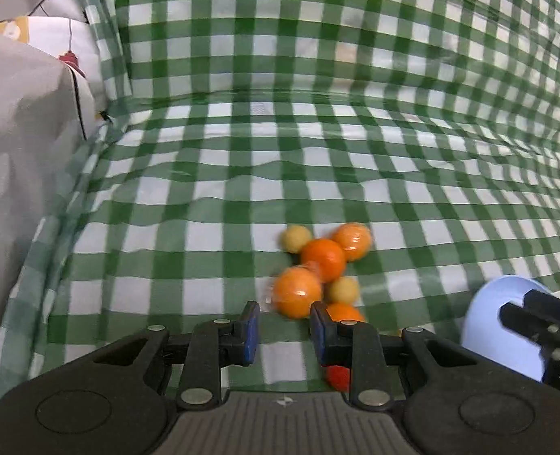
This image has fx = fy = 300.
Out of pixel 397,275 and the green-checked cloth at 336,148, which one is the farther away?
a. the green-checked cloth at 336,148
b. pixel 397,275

a

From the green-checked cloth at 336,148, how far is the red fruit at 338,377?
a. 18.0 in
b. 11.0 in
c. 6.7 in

b

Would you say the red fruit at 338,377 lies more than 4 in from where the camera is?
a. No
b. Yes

b

